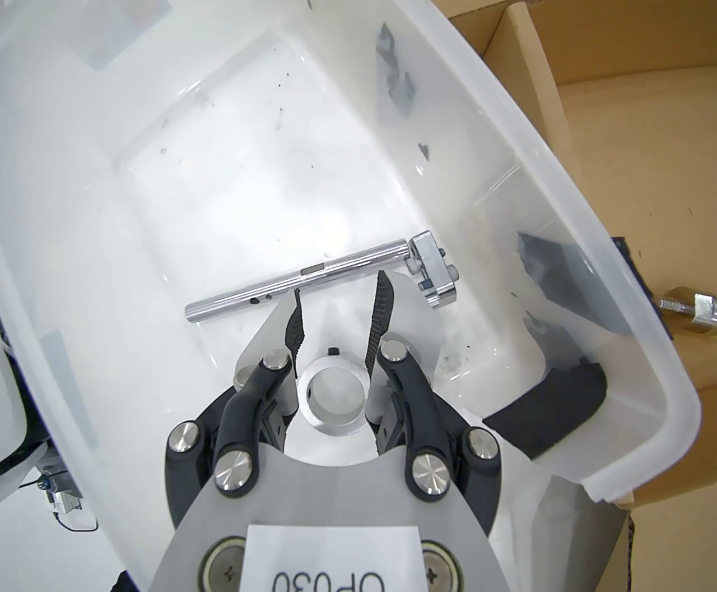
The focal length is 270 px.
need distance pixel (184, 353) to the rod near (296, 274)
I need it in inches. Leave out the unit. 4.2
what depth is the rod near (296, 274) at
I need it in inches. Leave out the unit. 7.1
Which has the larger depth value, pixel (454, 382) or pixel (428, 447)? pixel (454, 382)
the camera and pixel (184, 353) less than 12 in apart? Yes
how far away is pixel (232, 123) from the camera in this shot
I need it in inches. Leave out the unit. 7.5
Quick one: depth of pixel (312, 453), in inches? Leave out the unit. 7.3
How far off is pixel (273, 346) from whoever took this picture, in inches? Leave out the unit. 3.8
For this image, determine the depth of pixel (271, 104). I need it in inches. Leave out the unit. 7.3
